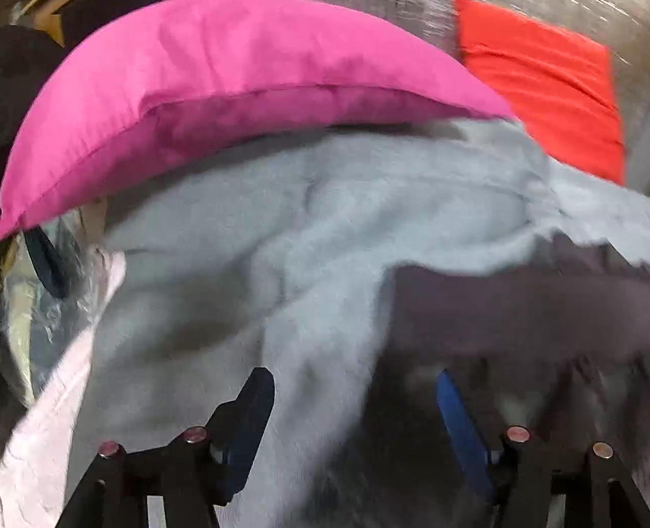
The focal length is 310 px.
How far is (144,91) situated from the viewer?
0.412 ft

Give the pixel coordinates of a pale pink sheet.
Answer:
(34, 451)

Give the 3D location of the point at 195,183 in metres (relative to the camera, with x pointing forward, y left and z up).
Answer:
(0.247, 0.112, 0.071)

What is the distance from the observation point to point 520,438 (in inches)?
2.47

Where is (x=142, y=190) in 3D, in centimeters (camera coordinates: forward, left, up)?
(23.9, 16.3, 6.8)

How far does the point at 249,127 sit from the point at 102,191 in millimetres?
102

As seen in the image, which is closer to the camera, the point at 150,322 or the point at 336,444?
the point at 336,444

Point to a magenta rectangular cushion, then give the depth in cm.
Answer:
(233, 80), 14.7 cm

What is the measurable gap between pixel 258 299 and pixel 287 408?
0.303ft

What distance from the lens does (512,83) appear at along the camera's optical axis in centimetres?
42.3

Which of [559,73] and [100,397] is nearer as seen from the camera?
[100,397]

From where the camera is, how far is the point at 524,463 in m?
0.054

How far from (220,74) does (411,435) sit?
0.726 feet

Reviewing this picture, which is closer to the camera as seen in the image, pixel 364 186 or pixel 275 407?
pixel 275 407

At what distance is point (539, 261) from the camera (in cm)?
23.5

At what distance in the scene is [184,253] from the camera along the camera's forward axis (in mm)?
260

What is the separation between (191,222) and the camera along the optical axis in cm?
25.2

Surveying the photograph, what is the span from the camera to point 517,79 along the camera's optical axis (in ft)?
1.383

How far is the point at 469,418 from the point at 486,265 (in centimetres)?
19.8
